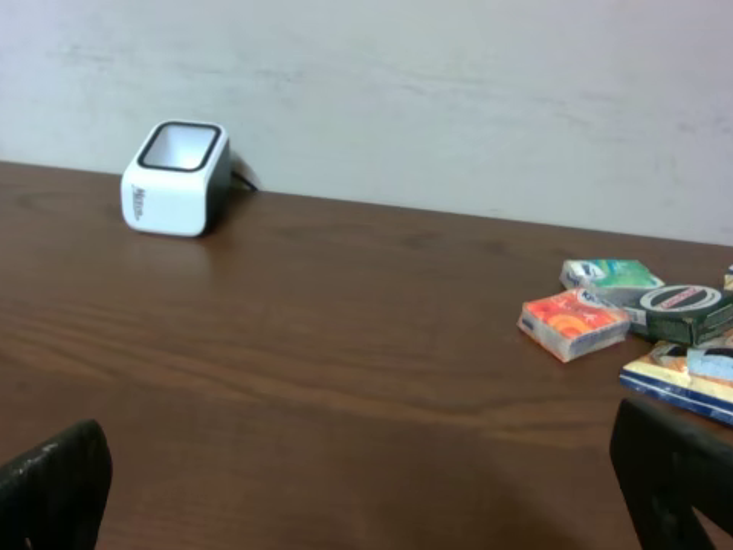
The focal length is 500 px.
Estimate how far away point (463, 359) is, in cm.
37.7
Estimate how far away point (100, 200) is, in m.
0.577
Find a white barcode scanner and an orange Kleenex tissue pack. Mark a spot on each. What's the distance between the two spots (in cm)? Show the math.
White barcode scanner: pixel (176, 181), depth: about 48.1 cm
Orange Kleenex tissue pack: pixel (573, 323), depth: about 38.0 cm
Gap in the image plane: about 36.3 cm
Depth gap = 48.1 - 38.0 = 10.1 cm
Distance = sqrt(gap in the image plane^2 + depth gap^2) = sqrt(36.3^2 + 10.1^2) = 37.7 cm
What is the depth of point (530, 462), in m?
0.298
